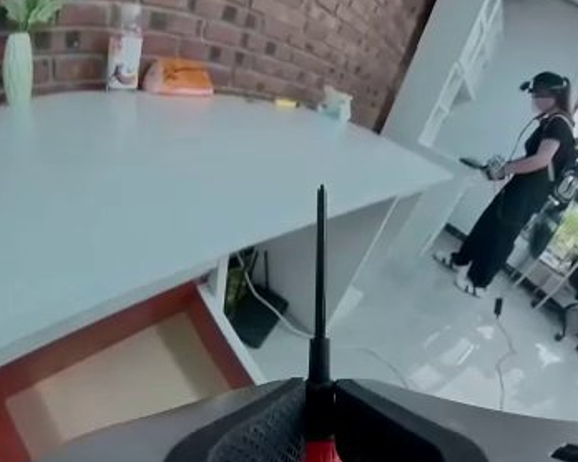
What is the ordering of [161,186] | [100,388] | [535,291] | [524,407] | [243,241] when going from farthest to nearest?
[535,291] > [524,407] > [100,388] > [161,186] > [243,241]

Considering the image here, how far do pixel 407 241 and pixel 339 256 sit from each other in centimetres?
91.1

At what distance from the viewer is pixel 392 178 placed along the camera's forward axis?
0.427 meters

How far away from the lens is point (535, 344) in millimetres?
1229

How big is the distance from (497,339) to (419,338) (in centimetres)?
69.4

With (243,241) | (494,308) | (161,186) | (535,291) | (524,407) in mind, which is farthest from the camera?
(535,291)

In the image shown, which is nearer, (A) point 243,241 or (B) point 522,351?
(A) point 243,241

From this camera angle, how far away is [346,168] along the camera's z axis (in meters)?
0.383

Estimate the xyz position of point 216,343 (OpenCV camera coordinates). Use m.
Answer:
(-0.092, 0.138, 0.291)

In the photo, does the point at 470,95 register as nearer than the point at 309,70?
No

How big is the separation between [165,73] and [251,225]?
548 mm

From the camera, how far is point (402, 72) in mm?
1345

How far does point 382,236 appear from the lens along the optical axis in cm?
99.9

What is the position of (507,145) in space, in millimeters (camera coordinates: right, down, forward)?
(1951, -841, 1779)

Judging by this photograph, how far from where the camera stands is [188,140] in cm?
30.7

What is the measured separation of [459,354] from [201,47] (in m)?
1.651

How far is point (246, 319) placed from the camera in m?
0.908

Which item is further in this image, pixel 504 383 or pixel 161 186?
pixel 504 383

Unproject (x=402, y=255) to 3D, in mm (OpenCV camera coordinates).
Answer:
(737, 148, 1525)

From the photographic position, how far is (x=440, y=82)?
1142 millimetres

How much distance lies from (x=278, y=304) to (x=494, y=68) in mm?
2663

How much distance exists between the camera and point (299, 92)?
94.0 centimetres

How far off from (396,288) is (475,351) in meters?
0.595
